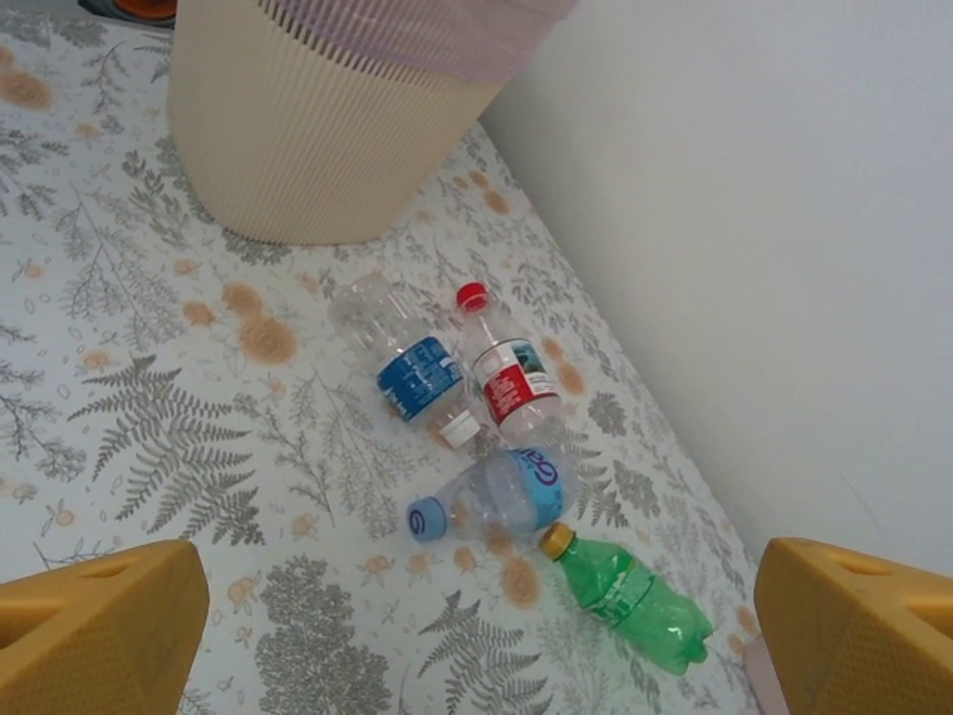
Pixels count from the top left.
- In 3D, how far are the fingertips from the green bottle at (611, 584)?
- 43.7 cm.
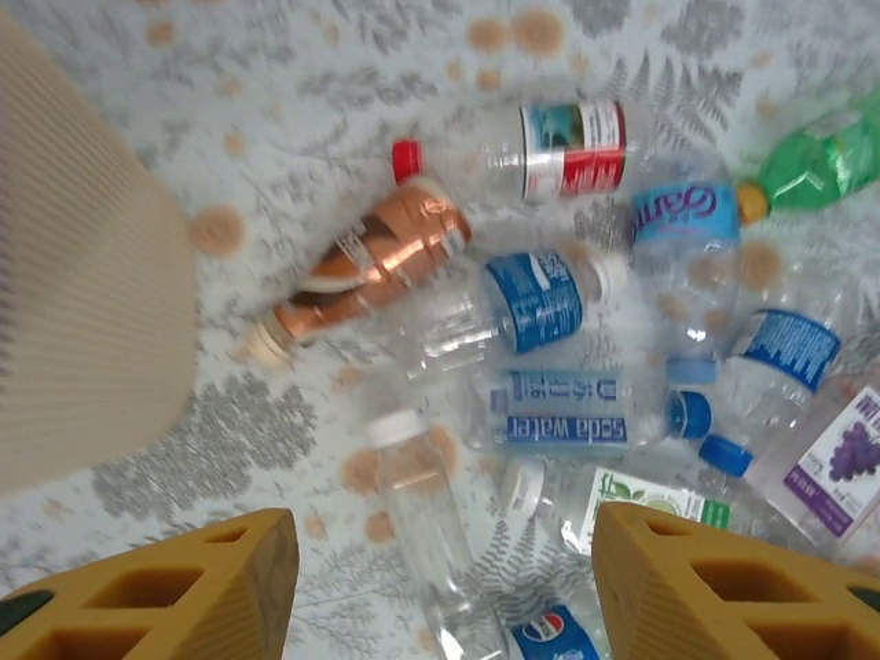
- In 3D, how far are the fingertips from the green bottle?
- 41.6 cm.
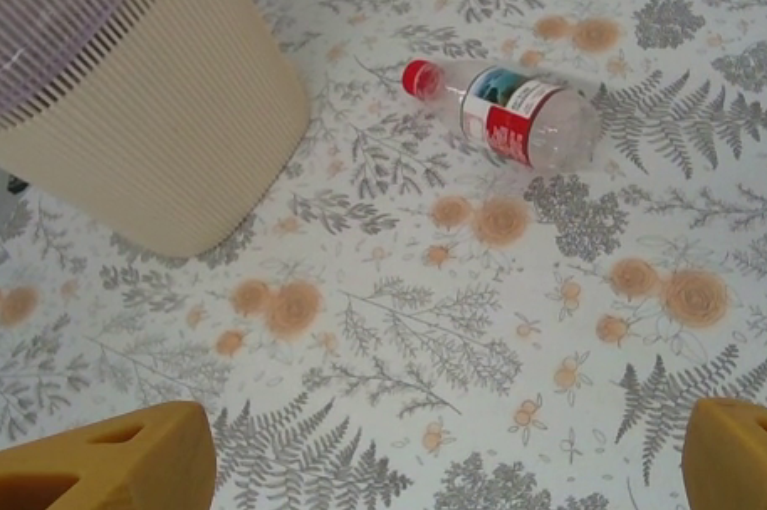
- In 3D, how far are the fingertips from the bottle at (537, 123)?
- 37.7 cm.
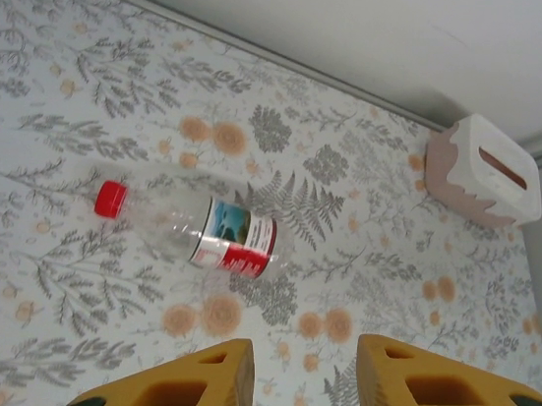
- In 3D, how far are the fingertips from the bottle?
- 25.2 cm.
